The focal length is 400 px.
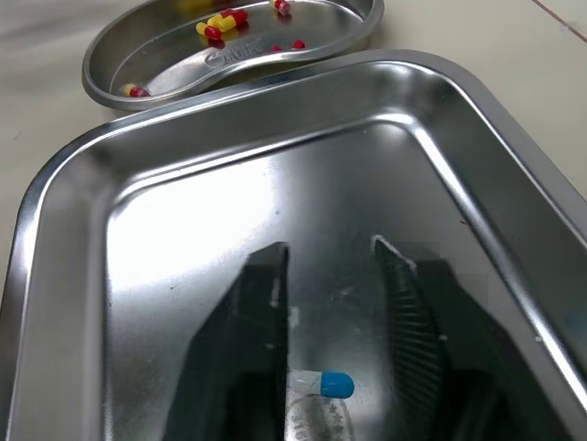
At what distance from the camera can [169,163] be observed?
0.198m

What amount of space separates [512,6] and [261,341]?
27.9 centimetres

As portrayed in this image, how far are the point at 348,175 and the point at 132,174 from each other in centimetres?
10.7

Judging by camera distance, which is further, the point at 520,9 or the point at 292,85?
the point at 520,9

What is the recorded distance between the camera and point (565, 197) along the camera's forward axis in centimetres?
13.6

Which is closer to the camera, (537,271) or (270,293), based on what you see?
(270,293)

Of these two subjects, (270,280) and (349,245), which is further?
(349,245)

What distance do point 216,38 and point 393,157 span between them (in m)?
0.156

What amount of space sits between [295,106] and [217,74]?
0.043m

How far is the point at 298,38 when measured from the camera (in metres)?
0.256

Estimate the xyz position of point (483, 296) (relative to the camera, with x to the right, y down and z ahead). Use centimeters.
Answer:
(7.0, 2.8, 14.2)

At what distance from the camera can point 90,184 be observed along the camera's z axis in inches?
7.25

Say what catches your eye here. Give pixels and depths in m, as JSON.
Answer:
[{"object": "blue-white capsule", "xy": [322, 386], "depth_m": 0.130}]

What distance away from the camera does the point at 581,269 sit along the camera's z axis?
126 mm

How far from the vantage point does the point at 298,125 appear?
200 mm

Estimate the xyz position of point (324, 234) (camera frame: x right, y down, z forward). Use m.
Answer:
(0.013, 0.006, 0.168)

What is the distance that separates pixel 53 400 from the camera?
0.132 m

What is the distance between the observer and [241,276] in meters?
0.079
